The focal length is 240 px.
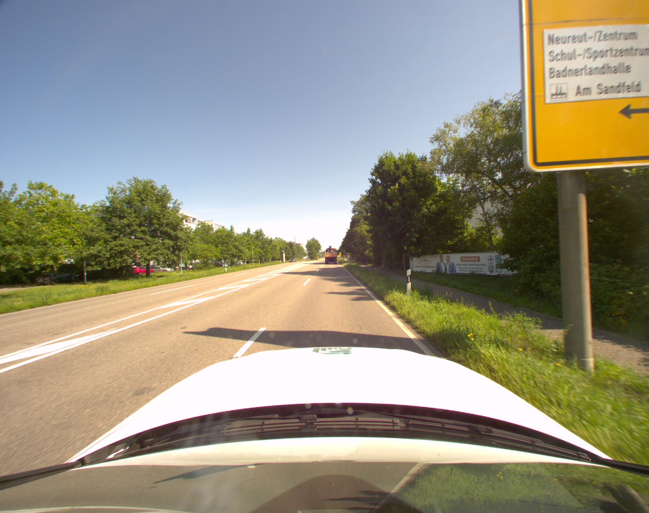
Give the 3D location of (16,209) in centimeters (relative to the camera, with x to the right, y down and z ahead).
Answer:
(-2011, -291, 1561)

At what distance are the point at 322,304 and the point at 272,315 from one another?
1.71 meters

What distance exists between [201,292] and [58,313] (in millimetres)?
4518

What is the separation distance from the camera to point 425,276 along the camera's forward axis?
15629 millimetres

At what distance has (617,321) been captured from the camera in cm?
487

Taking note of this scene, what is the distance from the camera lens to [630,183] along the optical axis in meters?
5.78

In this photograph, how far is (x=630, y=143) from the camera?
2.96 metres

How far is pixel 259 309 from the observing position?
7.03 metres

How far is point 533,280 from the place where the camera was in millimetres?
7610

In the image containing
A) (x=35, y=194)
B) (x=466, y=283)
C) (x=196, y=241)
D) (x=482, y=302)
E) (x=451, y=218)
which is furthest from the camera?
(x=196, y=241)

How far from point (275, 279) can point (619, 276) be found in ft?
50.2

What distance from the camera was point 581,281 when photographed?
5.53 m

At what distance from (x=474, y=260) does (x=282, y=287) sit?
1286 centimetres

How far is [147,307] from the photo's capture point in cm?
808

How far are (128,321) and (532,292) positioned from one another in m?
12.5

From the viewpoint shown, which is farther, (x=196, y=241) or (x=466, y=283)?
(x=196, y=241)

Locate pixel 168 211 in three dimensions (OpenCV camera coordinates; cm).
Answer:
(-1836, -487, 2777)

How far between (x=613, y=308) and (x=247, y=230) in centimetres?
7641

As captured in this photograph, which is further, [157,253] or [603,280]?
[157,253]

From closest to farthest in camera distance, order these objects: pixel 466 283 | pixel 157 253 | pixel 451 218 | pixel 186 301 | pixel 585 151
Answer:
1. pixel 585 151
2. pixel 186 301
3. pixel 466 283
4. pixel 451 218
5. pixel 157 253

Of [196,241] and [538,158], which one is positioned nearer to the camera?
[538,158]

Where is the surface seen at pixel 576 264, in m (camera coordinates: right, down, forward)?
(6.35, 0.25, 6.22)

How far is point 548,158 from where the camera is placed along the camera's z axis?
3.00 metres
